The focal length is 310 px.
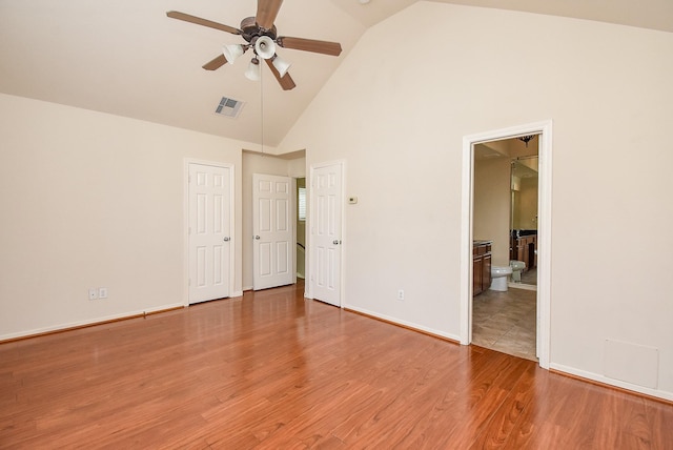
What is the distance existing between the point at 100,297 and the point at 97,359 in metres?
1.23

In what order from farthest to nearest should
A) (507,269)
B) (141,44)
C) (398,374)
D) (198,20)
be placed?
(507,269) > (141,44) > (398,374) > (198,20)

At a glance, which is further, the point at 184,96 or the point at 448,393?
the point at 184,96

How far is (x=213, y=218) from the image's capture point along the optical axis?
493 centimetres

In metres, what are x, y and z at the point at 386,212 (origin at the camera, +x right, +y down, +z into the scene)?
(0.64, -0.16, 3.95)

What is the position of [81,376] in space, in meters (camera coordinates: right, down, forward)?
(-2.17, 1.29, 2.61)

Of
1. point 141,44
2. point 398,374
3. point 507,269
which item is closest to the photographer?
point 398,374

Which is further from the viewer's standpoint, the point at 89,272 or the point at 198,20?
the point at 89,272

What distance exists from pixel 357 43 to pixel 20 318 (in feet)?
17.2

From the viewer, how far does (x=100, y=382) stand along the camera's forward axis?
252 cm

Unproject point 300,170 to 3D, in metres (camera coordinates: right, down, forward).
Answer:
(-0.71, -1.07, 6.06)

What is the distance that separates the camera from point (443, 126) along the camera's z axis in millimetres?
3396

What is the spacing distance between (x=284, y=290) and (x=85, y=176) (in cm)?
336

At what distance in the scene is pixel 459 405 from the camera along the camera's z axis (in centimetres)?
218

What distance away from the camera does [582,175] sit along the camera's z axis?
2.56 metres

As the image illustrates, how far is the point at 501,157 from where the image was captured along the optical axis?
19.4 ft

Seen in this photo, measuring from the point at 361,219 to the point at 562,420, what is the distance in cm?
287

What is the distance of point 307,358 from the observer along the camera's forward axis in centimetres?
294

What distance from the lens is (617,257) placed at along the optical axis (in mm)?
2424

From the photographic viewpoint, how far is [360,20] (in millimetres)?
3938

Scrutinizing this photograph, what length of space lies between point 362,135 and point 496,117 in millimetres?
1728

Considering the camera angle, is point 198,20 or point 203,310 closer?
point 198,20

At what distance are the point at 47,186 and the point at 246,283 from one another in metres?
3.02
